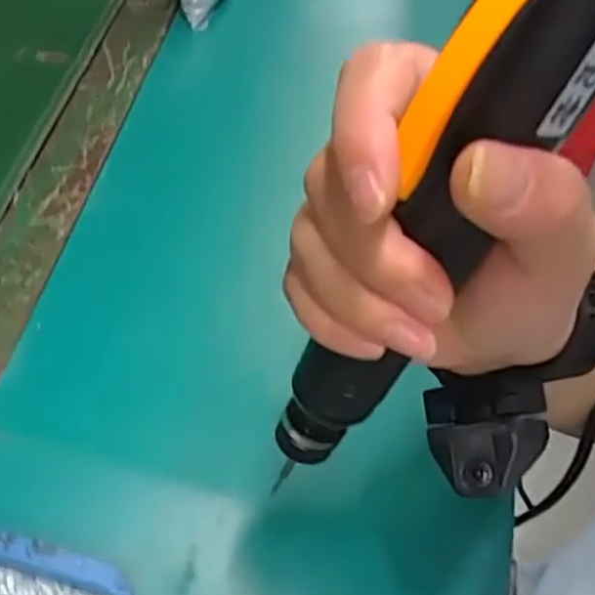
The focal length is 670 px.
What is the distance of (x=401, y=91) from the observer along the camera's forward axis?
176 millimetres

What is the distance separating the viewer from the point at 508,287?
0.210 m

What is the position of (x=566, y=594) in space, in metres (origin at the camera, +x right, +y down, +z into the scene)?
(0.100, 0.114, 0.256)

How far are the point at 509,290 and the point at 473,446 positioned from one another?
0.227ft

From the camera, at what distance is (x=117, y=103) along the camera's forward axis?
0.542 metres

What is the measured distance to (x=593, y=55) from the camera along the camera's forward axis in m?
0.163

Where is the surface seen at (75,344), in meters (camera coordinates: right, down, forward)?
(-0.152, 0.033, 0.434)

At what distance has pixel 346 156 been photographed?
0.570 ft

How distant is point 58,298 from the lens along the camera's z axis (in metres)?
0.434

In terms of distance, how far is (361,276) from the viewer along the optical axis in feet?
0.633

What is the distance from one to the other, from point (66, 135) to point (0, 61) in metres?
0.134

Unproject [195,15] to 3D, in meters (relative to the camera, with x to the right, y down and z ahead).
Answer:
(-0.095, -0.241, 0.616)

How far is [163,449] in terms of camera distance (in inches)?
16.87

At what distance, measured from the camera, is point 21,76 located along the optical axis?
606 mm
